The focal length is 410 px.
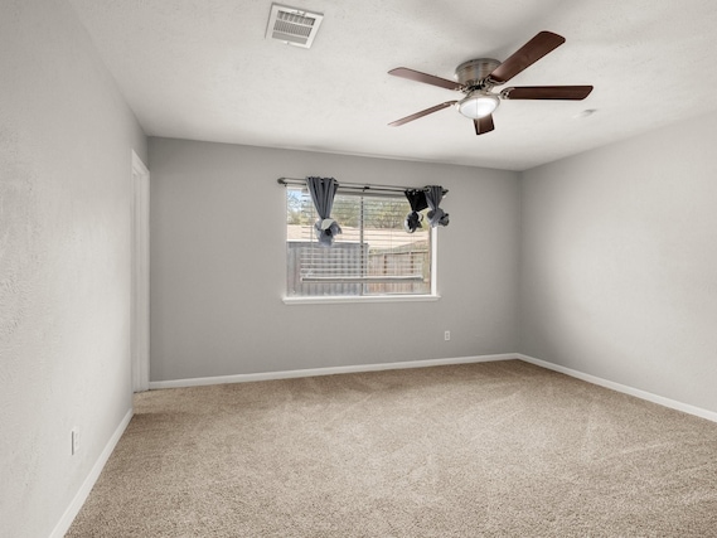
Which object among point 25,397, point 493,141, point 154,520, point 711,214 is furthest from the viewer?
point 493,141

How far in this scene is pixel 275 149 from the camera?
4.26 metres

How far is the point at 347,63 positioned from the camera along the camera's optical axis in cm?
248

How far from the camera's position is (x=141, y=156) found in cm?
354

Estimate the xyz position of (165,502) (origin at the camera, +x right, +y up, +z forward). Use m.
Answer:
(-0.98, -1.18, 2.03)

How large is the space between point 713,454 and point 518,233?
313 centimetres

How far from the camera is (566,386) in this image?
414cm

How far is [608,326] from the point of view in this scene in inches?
166

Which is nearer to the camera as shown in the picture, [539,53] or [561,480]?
[539,53]

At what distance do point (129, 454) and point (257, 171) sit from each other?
2772 mm

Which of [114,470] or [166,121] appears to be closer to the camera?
[114,470]

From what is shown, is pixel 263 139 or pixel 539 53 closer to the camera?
pixel 539 53

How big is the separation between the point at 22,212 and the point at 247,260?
9.02 feet

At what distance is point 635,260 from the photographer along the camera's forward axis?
12.9ft

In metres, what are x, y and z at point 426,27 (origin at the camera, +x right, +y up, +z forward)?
(0.35, 1.25, 2.11)

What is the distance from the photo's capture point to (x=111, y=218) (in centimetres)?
255

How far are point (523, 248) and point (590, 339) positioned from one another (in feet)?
4.58

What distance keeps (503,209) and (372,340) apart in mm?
2387

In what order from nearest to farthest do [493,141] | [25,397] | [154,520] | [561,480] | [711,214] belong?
1. [25,397]
2. [154,520]
3. [561,480]
4. [711,214]
5. [493,141]

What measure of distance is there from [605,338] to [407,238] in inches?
91.1

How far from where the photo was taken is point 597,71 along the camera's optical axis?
2615 millimetres

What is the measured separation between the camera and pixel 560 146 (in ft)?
13.9

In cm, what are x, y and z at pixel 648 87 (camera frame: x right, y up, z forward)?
(198, 124, 286)
